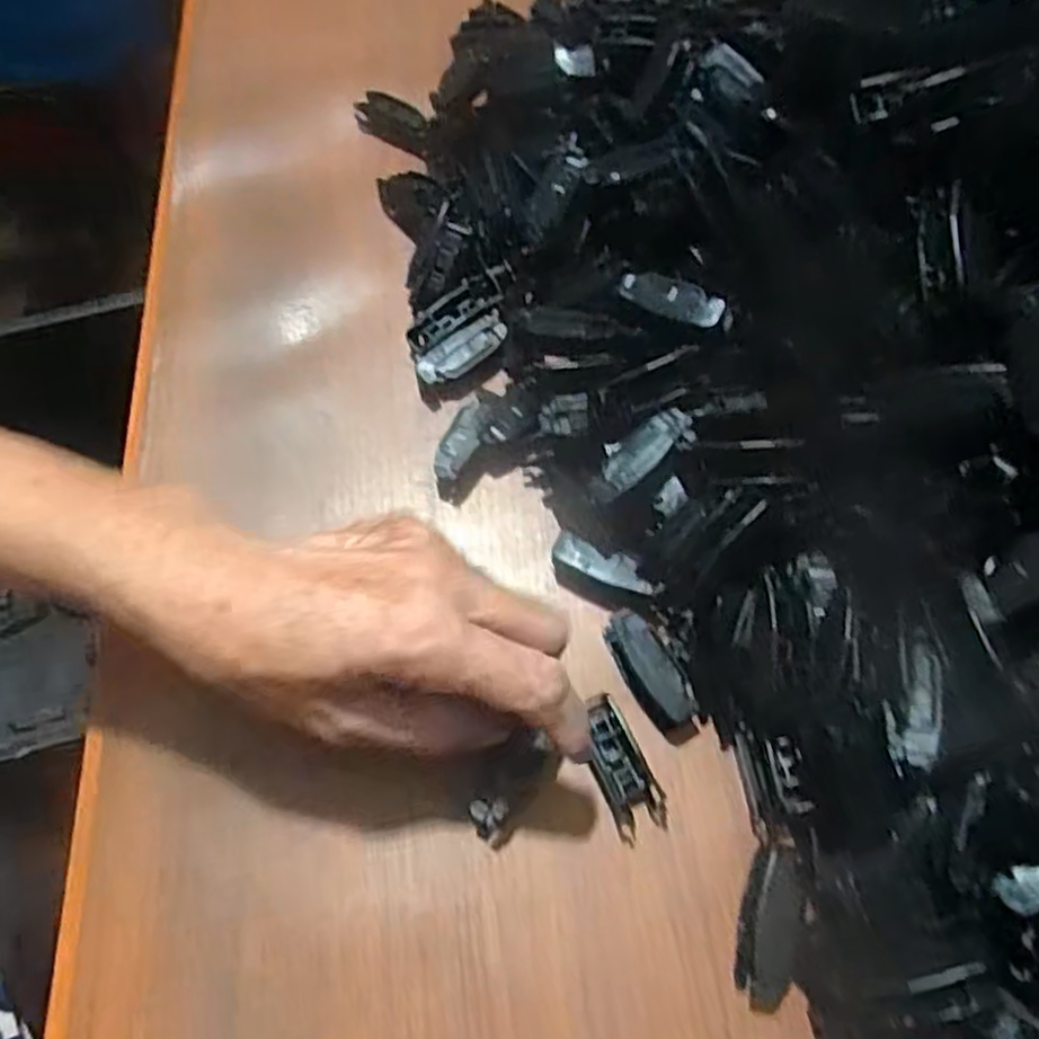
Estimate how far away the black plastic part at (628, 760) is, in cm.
30.7
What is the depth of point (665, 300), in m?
0.338
